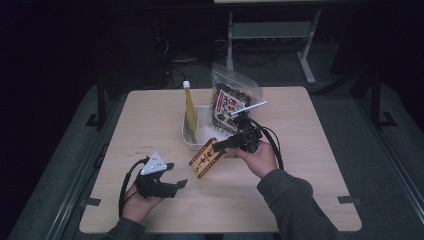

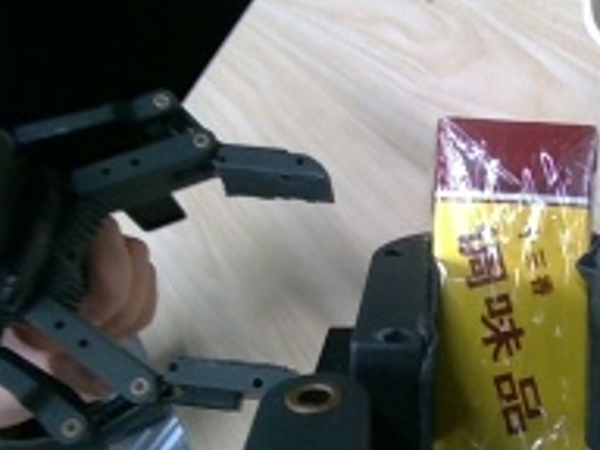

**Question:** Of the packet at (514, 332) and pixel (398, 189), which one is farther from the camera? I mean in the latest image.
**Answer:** Pixel (398, 189)

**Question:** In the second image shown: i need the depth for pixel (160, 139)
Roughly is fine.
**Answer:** About 26 cm

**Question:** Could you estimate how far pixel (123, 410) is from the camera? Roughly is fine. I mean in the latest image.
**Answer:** About 23 cm

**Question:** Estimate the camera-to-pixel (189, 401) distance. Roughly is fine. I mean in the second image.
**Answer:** About 22 cm

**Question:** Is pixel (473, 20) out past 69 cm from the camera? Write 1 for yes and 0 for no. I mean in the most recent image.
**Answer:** 0

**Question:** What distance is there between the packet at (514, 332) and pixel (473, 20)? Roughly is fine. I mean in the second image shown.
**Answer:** About 27 cm

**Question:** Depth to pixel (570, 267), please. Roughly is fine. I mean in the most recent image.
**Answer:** About 9 cm

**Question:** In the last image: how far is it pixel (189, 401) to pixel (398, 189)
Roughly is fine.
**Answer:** About 15 cm

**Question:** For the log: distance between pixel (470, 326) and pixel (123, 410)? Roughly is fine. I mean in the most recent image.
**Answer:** About 16 cm

